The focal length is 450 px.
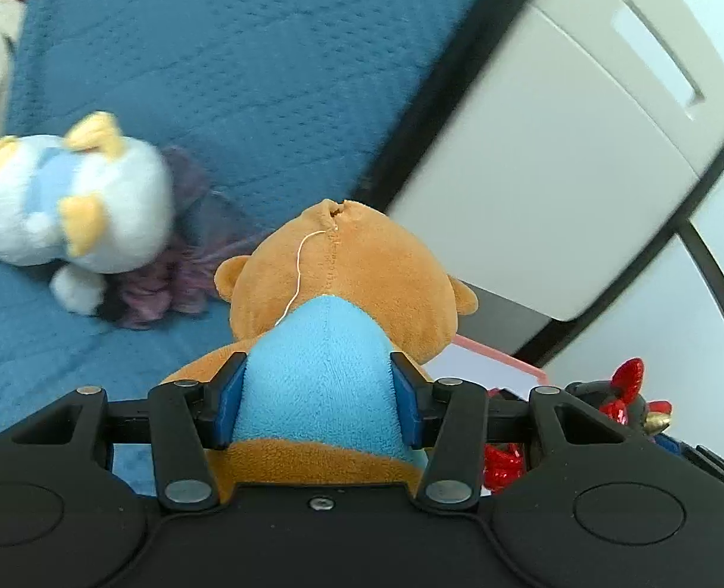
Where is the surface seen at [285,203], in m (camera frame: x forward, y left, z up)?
(0.400, 0.071, 0.084)

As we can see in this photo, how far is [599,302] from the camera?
467mm

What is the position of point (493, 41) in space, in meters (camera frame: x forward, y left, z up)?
(0.283, -0.103, 0.186)

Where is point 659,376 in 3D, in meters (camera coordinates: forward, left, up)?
(0.469, -0.385, -0.115)

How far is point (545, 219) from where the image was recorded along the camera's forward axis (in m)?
0.390

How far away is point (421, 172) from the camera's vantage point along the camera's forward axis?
1.177 ft

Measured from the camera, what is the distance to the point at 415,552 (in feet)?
0.166

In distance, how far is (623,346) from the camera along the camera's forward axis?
0.537 metres

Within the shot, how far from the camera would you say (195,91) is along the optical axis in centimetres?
32.7

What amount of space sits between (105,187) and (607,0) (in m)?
0.419

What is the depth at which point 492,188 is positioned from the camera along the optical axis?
368 millimetres

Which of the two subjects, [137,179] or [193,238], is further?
[193,238]

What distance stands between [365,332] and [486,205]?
28.2 cm

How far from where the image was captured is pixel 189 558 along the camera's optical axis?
4.6 cm

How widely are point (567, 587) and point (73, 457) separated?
7.7cm

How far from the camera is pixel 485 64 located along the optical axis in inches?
11.60

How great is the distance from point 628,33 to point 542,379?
0.415 m

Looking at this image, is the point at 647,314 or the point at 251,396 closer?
the point at 251,396

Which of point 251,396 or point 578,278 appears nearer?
point 251,396

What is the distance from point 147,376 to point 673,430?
600mm

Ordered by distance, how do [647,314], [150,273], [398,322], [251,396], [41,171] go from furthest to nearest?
[647,314] → [150,273] → [41,171] → [398,322] → [251,396]

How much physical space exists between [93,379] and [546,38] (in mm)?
492

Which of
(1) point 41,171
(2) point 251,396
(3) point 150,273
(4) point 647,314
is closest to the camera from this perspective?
(2) point 251,396
